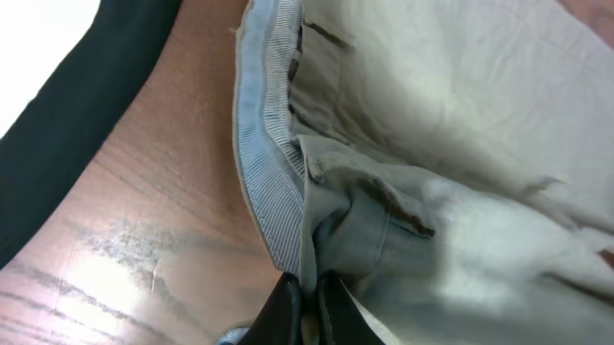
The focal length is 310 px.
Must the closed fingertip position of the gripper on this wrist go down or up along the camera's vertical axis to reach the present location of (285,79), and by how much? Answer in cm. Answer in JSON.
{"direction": "up", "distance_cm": 10.1}

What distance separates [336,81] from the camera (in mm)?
254

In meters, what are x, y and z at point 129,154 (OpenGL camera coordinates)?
(-0.121, 0.012, -0.208)

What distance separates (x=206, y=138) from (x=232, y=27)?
0.278 ft

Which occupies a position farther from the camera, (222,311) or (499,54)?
(499,54)

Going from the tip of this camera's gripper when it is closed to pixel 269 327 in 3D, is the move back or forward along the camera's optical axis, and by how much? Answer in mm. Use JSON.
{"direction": "back", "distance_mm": 36}

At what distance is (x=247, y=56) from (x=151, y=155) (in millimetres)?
95

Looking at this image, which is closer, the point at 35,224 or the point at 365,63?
the point at 35,224

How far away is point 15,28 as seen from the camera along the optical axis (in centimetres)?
17.6

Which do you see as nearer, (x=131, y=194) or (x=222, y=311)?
(x=131, y=194)

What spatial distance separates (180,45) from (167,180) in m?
0.095

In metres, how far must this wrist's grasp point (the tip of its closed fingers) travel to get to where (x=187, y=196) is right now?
0.154

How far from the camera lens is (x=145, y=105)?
21.0 cm

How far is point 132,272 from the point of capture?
21.1cm

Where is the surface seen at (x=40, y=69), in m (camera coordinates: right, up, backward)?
(-0.161, 0.062, -0.185)

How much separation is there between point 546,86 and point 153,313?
17.06 inches

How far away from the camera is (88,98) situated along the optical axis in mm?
194

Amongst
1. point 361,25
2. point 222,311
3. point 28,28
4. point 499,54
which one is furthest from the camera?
point 499,54

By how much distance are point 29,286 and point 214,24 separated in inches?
8.26

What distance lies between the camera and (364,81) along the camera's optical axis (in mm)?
262

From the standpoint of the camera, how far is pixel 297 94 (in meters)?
0.239

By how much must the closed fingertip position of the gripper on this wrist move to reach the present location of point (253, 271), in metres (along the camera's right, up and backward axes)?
(-0.042, -0.042, -0.145)

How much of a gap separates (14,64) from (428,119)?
0.299 meters

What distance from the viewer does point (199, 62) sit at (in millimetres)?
222

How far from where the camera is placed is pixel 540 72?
33.3 centimetres

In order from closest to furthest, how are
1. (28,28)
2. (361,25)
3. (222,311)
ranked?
(28,28), (222,311), (361,25)

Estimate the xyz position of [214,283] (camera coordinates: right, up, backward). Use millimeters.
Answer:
(-71, -82, -230)
